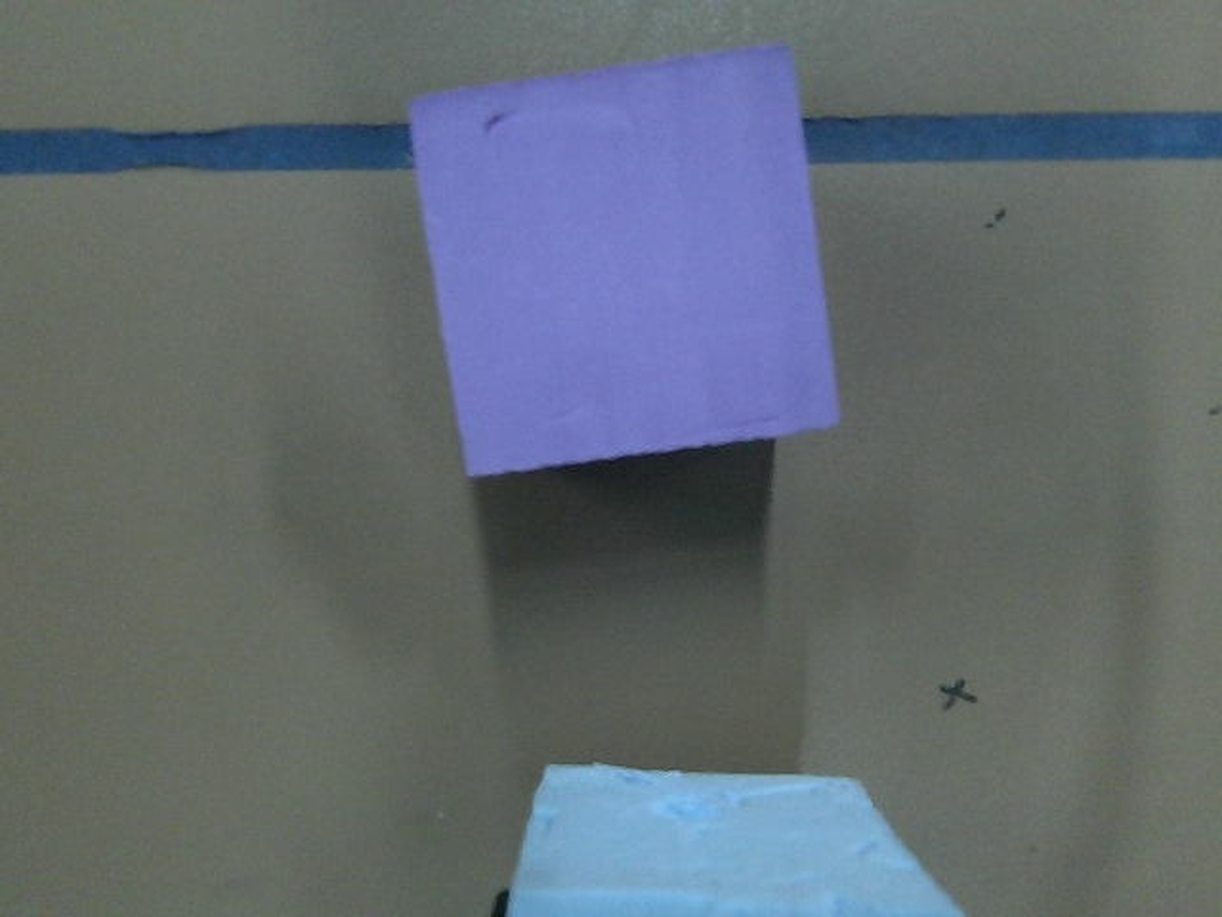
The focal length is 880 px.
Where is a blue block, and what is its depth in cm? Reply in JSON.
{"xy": [716, 841], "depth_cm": 13.3}
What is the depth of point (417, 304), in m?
0.197
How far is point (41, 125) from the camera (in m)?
0.196
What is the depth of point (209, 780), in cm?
20.6
